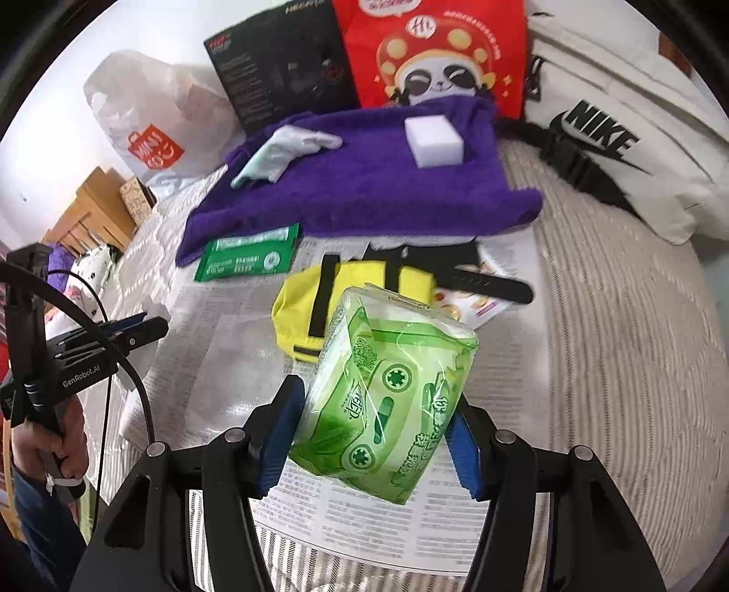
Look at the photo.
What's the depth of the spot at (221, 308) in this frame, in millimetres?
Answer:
around 240mm
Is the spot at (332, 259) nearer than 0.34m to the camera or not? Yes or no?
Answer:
yes
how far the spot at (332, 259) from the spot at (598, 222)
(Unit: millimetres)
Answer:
around 267mm
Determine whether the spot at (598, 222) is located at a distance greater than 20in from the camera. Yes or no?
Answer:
no
